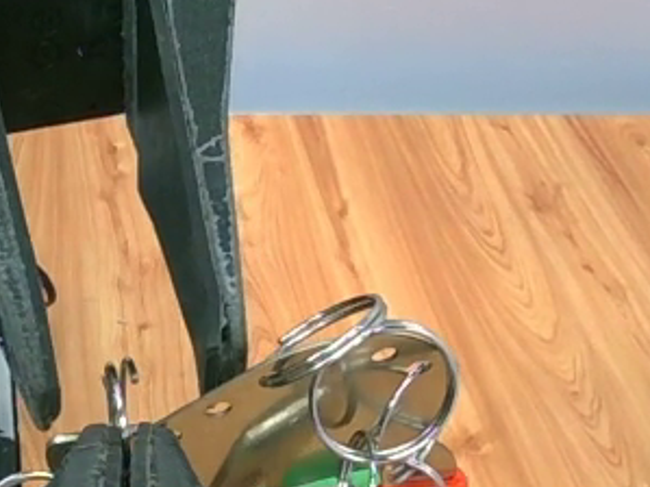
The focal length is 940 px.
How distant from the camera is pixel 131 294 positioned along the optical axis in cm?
63.1

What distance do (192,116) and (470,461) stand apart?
0.501 meters

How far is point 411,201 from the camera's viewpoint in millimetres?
768

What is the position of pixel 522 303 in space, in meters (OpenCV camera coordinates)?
(0.139, 0.046, 0.722)

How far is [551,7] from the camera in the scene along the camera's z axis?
34.17 inches

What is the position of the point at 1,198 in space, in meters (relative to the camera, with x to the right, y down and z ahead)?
(-0.050, -0.007, 0.140)

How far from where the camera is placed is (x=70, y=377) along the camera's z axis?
0.573 m

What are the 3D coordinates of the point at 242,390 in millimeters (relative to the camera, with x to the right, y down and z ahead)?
(-13, 23, 145)

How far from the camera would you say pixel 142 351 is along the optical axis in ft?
1.972

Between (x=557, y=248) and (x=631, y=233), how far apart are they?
0.070 m

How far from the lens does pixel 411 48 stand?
33.68 inches

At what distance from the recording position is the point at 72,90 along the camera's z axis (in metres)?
0.198

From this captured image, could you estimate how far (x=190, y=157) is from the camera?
150 mm

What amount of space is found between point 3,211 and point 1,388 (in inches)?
17.23

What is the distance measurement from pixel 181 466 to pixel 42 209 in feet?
1.897

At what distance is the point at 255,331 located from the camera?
63.7 cm
